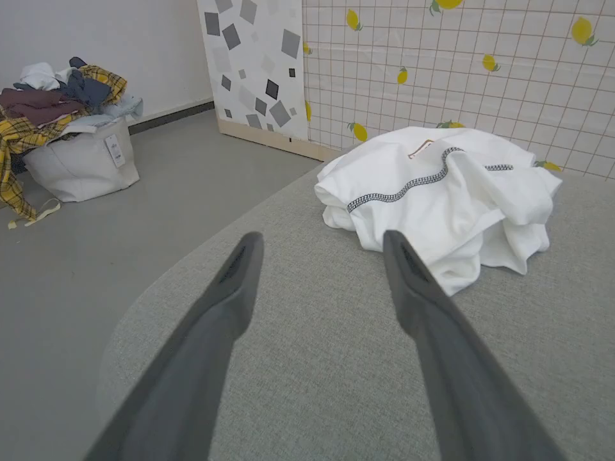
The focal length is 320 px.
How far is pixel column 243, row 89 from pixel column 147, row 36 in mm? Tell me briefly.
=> Straight line: 641 millimetres.
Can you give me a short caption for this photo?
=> A crumpled white cloth lies on a grey surface in front of your gripper.
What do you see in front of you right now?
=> Your two dark gripper fingers point toward a bunched-up white cloth with dark stitching on a grey surface, with patterned panels behind it and a container heaped with clothes off to the left.
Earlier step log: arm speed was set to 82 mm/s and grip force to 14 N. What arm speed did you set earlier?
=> 82 mm/s
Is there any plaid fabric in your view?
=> Yes, yellow and dark plaid.
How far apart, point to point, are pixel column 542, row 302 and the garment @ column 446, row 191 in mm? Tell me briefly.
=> That's roughly 113 millimetres.
